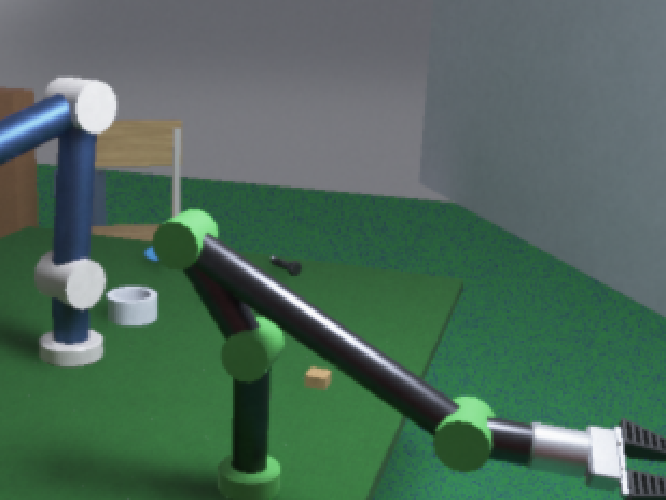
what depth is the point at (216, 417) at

1.46m

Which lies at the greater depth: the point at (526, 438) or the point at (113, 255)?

the point at (113, 255)

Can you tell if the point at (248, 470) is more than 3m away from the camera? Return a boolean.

false

